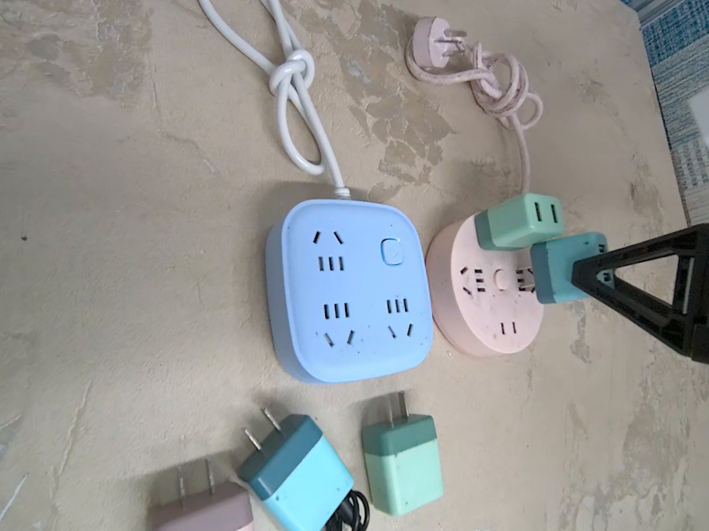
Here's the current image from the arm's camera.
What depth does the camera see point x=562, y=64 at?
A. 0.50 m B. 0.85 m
A
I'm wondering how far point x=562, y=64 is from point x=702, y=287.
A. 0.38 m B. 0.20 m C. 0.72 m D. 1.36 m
A
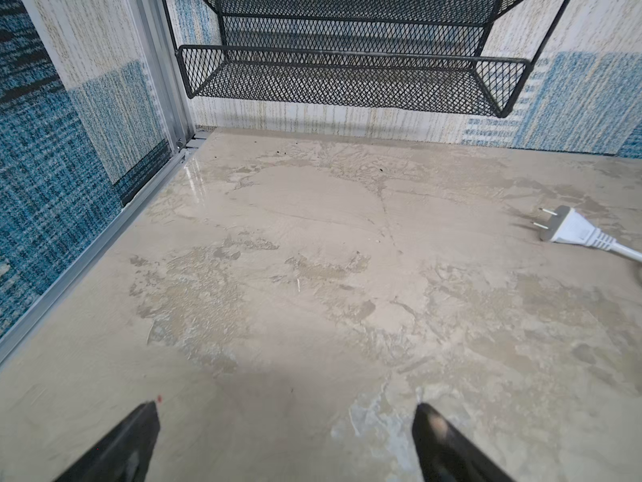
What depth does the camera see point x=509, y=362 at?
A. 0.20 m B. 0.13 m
A
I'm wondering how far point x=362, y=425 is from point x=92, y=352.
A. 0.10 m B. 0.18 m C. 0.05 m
B
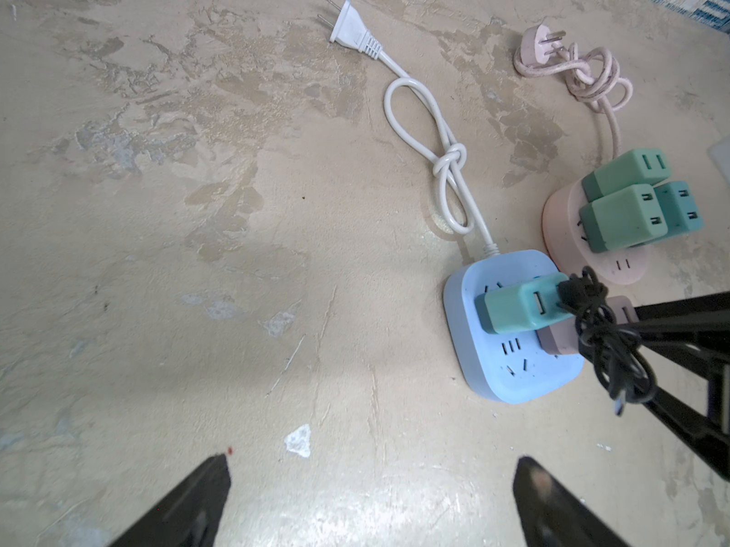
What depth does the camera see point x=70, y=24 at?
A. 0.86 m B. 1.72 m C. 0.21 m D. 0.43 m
C
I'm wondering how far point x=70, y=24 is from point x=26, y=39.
0.03 m
